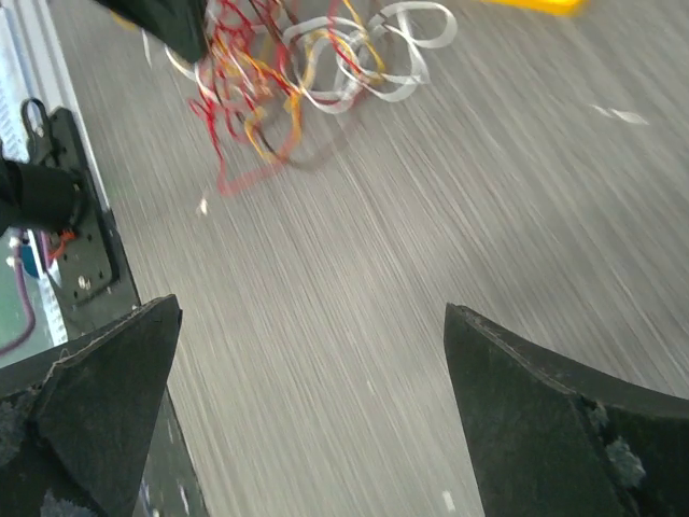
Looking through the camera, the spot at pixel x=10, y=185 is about 36 cm away.
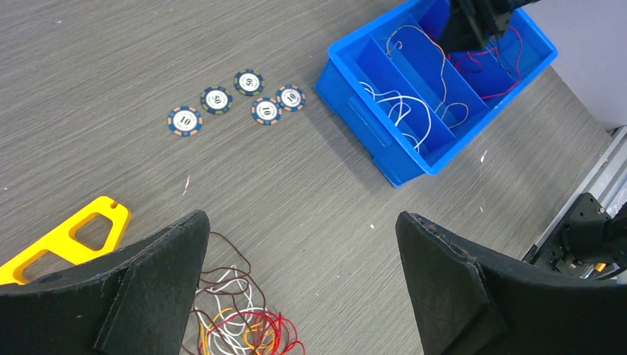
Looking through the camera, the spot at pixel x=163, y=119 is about 39 cm away.
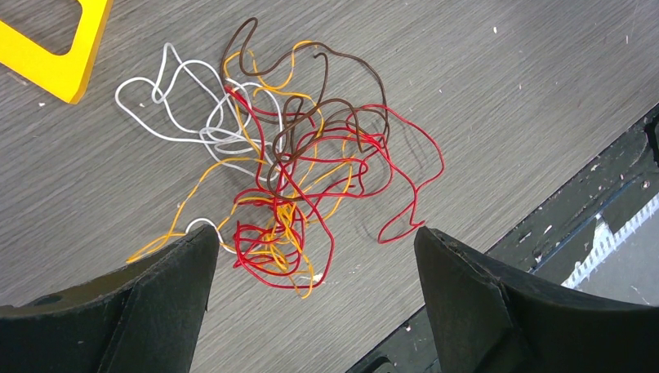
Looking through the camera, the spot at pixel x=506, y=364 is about 8 cm away.
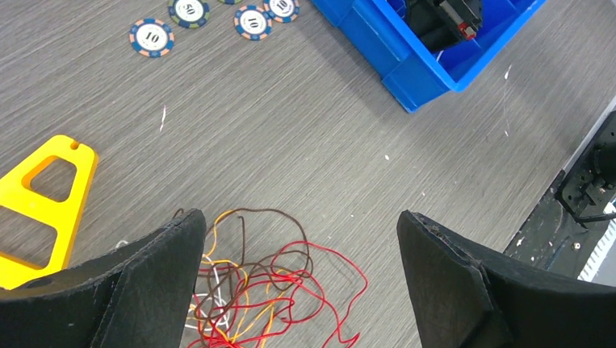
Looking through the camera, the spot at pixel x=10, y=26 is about 31 cm away.
